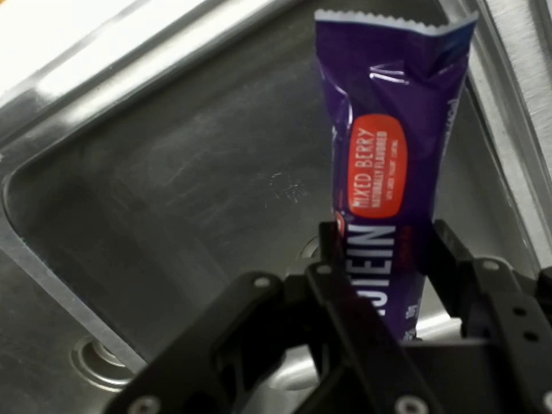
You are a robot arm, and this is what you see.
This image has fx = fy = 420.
I'm wondering how far the surface at <367, 270> is from the surface at <71, 325>. No need to be exact.
56 centimetres or so.

Find which of the surface at <326, 303> and the surface at <12, 33> lies farther from the camera.
The more distant is the surface at <12, 33>.

The surface at <278, 71> — depth? No need to be exact.
The surface at <278, 71> sits about 38 centimetres away.

Say the depth of the surface at <71, 325>. No need to be exact.
Looks like 60 centimetres.

From the camera's point of view, is the surface at <367, 270> or the surface at <114, 25> farther away?
Looks like the surface at <114, 25>.

Let me know the depth of the surface at <347, 208>. No need to be exact.
14 centimetres, roughly.

